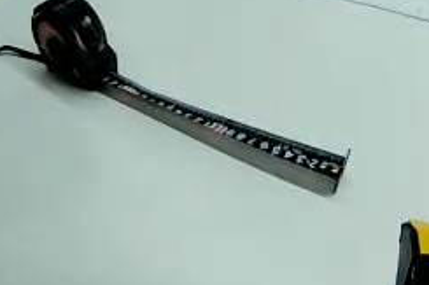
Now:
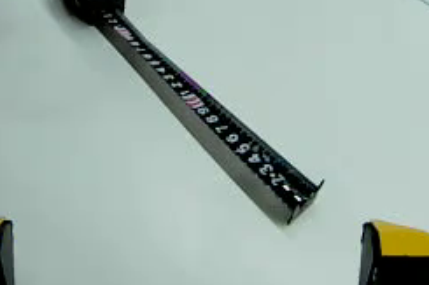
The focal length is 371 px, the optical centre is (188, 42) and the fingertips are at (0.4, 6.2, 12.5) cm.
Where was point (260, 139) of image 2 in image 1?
[286, 139]
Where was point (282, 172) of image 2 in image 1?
[314, 156]
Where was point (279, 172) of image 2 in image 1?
[312, 157]
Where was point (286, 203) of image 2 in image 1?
[329, 176]
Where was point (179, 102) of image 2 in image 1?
[207, 132]
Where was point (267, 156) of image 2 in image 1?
[297, 150]
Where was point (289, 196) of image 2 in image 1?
[328, 171]
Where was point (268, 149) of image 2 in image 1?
[297, 144]
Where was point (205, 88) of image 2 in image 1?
[222, 115]
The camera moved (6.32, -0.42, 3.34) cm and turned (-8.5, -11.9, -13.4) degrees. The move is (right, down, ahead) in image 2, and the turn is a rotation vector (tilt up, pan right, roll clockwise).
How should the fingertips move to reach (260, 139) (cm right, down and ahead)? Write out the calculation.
Same point in image 1: (286, 139)
Lens distortion: small
With the camera's turn undone = (286, 139) rotated by (8.5, 11.9, 13.4) degrees = (348, 117)
Parallax in x = 348 - 260 = 88 px
Pixels from centre = 348 - 188 = 160 px
Depth = (focal length * move right - pixels from centre * move ahead) / parallax = (371 * 6.32 - 160 * 3.34) / 88 = (2344.72 - 534.4) / 88 = 1810.32 / 88 = 20.6 cm
Right of the camera ~ 4.1 cm
Down from the camera ~ 5.6 cm
From the fingertips = (right, down, depth) - fingertips = (4.1, 5.6, 20.6) - (0.4, 6.2, 12.5) = (3.7, -0.6, 8.1) cm
Between the fingers? no
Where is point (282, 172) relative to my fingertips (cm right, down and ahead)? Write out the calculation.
Same point in image 1: (314, 156)
Lens distortion: large, but it has little effect on this depth
With the camera's turn undone = (314, 156) rotated by (8.5, 11.9, 13.4) degrees = (373, 142)
Parallax in x = 373 - 282 = 91 px
Pixels from centre = 373 - 188 = 185 px
Depth = (focal length * move right - pixels from centre * move ahead) / parallax = (371 * 6.32 - 185 * 3.34) / 91 = (2344.72 - 617.9) / 91 = 1726.82 / 91 = 19.0 cm
Right of the camera ~ 5.1 cm
Down from the camera ~ 7.1 cm
From the fingertips = (right, down, depth) - fingertips = (5.1, 7.1, 19.0) - (0.4, 6.2, 12.5) = (4.7, 0.9, 6.5) cm
Between the fingers? no
